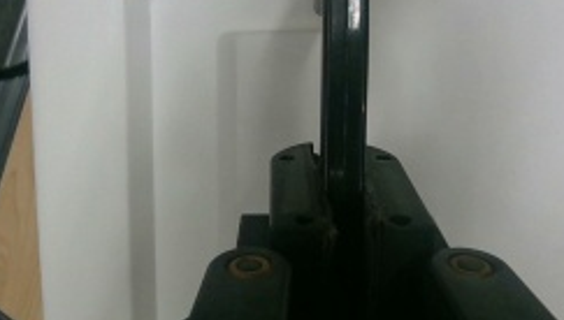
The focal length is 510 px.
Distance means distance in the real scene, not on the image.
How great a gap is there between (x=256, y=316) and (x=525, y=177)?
13.1 centimetres

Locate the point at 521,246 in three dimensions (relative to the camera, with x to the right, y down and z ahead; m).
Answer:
(0.080, 0.029, 0.168)

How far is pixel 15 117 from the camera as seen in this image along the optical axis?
1.178 m

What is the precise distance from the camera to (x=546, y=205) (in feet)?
0.539

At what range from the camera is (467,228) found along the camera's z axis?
0.170 m

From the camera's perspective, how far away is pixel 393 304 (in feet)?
0.256

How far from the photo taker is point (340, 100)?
8.6 cm

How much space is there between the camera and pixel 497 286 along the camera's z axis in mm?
69

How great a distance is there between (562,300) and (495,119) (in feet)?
0.215

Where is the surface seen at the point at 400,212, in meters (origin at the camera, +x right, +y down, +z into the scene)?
(0.019, 0.009, 0.083)

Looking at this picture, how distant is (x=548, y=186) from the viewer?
0.537 feet

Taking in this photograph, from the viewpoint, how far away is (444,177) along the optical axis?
0.555 feet

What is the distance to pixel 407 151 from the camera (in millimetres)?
170

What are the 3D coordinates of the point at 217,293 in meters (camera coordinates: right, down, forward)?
(-0.009, 0.018, 0.069)
